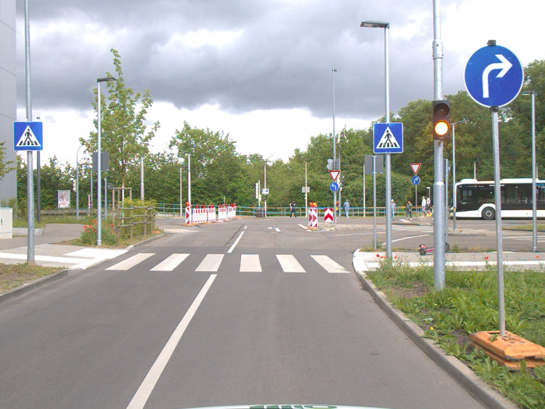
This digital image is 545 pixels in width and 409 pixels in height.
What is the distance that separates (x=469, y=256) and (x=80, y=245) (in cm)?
1169

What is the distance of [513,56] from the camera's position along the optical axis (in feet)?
17.7

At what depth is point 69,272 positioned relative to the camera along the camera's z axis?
11.0 metres

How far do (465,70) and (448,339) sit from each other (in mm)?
2662

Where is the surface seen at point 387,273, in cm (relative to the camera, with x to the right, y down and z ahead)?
(230, 131, 1107)

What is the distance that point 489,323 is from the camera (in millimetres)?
6273

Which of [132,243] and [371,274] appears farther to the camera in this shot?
[132,243]

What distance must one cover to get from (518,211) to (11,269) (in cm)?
3983

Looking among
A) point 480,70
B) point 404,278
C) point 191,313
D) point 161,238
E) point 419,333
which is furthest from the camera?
point 161,238

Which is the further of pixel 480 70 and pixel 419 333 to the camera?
pixel 419 333

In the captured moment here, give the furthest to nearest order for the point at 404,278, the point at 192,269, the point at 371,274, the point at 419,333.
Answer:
1. the point at 192,269
2. the point at 371,274
3. the point at 404,278
4. the point at 419,333

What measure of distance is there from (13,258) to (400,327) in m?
9.65

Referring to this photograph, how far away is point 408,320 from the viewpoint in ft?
22.5

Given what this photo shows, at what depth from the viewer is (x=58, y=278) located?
34.1ft

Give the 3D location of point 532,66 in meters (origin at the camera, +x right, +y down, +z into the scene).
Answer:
(2.51, -1.27, 5.33)

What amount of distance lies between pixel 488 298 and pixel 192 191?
60.5 metres

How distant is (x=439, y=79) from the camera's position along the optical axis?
8.95 m

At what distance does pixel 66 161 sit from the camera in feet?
227

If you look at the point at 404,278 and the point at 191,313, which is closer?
the point at 191,313

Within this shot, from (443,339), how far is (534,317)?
5.60 feet

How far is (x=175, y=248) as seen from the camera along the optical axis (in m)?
17.7

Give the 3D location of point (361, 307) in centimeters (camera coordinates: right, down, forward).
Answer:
(133, 147, 823)

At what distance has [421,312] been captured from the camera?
739cm
